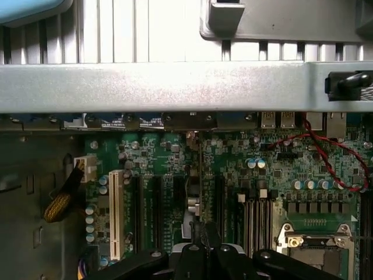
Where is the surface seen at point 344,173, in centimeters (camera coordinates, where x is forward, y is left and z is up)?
(22.4, -15.7, -3.0)

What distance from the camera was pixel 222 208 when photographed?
0.219 metres

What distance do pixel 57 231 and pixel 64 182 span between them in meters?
0.042

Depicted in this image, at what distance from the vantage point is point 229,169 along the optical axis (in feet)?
0.750

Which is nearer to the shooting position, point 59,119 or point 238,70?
point 238,70

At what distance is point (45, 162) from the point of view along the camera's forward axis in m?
0.185

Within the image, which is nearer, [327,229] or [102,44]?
[327,229]

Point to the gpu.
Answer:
[198, 174]

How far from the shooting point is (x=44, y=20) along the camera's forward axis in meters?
0.246

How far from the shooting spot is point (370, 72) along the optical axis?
2.95 inches

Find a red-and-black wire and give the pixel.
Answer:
(326, 163)

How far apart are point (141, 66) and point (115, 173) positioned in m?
0.160

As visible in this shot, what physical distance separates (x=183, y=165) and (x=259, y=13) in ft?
0.577

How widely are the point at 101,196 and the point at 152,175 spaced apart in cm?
5.5

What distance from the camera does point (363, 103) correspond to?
77 millimetres

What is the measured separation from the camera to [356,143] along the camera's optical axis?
22.3 cm

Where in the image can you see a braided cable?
(58, 205)

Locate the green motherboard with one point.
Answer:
[274, 174]

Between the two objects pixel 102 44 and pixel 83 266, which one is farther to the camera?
pixel 102 44

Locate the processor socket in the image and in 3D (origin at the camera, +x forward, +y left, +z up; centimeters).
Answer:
[315, 239], at (22.6, -12.8, -9.6)

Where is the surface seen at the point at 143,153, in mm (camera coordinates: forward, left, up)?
(230, 43, -10)

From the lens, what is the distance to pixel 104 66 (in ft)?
0.252
